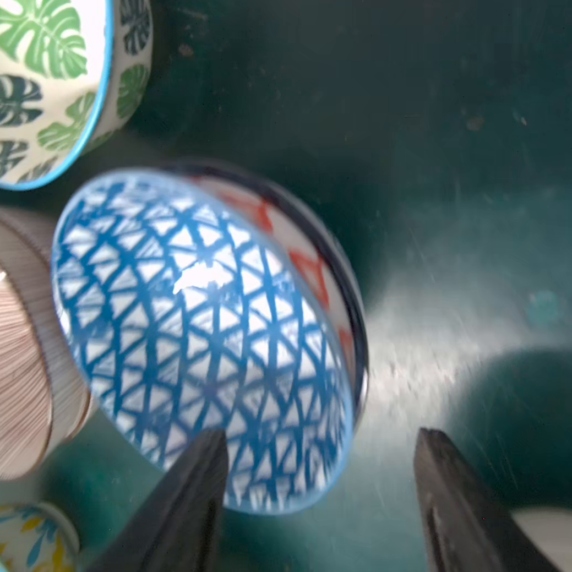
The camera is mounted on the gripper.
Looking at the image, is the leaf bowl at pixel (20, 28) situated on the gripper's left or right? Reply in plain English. Measured against the claw, the leaf bowl at pixel (20, 28) lies left.
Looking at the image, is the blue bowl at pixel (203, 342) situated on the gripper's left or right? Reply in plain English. Measured against the claw, the blue bowl at pixel (203, 342) lies left.
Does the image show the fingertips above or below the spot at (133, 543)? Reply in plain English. The fingertips appear above the spot at (133, 543) in the image.
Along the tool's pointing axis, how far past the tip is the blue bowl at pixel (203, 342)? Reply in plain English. Depth-wise, along the approach, the blue bowl at pixel (203, 342) lies in front of the fingers by 62mm.
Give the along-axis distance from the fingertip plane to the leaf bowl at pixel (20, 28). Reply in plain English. The fingertips would draw even with the leaf bowl at pixel (20, 28) after a forward move of 137mm.
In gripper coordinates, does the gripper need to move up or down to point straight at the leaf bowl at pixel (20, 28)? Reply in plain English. In gripper coordinates, pointing straight at the leaf bowl at pixel (20, 28) requires the gripper to move up.
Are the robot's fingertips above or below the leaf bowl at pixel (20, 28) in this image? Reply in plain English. The robot's fingertips appear below the leaf bowl at pixel (20, 28) in the image.
